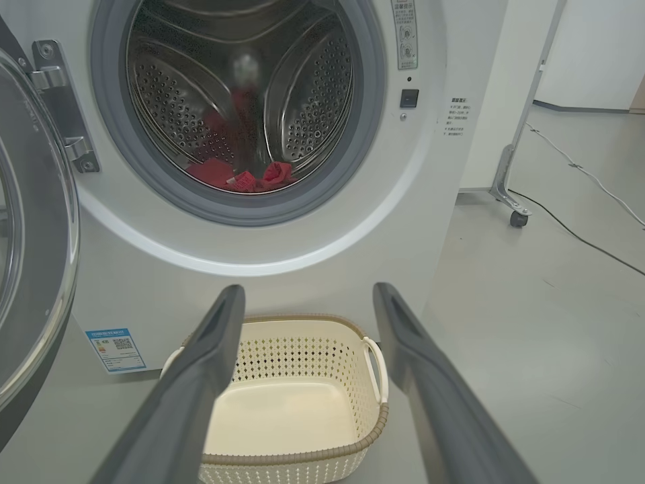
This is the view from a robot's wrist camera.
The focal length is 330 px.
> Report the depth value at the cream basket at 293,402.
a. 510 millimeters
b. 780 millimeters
a
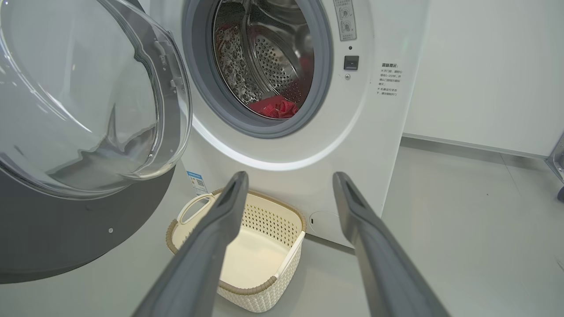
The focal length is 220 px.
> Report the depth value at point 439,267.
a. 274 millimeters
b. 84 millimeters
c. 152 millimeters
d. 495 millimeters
d
